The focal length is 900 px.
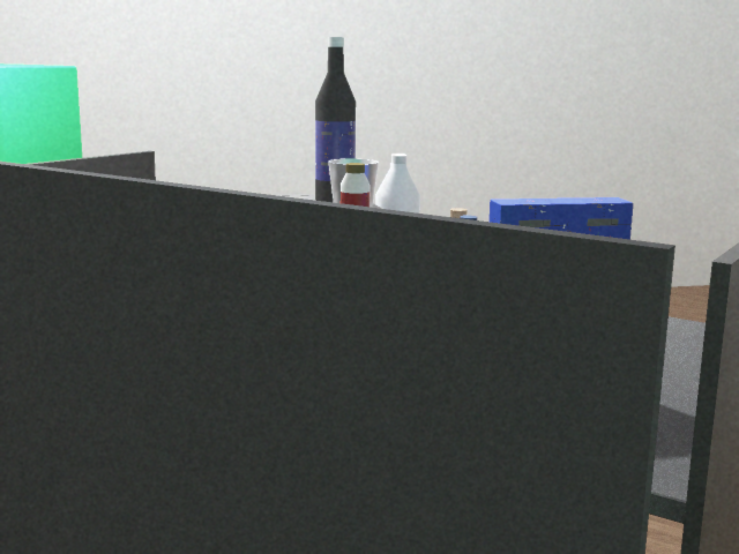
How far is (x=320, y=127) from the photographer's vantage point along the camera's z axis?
166.7cm

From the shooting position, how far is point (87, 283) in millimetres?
1172

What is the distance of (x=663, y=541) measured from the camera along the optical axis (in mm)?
2585

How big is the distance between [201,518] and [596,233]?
677mm

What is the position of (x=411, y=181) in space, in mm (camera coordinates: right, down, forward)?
(82, -186, 1756)

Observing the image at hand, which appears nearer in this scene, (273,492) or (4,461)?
(273,492)

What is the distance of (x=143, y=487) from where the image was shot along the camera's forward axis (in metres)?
1.189

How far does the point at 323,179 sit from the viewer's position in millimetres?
1685

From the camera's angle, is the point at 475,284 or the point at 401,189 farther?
the point at 401,189

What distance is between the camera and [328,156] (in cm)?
167.0

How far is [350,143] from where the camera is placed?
1.676 meters

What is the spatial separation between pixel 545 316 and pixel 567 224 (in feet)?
1.667

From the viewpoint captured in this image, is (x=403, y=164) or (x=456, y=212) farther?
(x=403, y=164)

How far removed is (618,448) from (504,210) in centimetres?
53.4

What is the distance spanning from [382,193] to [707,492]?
35.50 inches

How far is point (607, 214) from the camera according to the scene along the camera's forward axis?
1.302 metres

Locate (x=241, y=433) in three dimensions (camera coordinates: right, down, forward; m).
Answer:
(-0.151, 0.185, 1.065)

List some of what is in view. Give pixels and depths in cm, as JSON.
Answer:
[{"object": "bottle", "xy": [333, 120], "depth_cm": 165.3}]
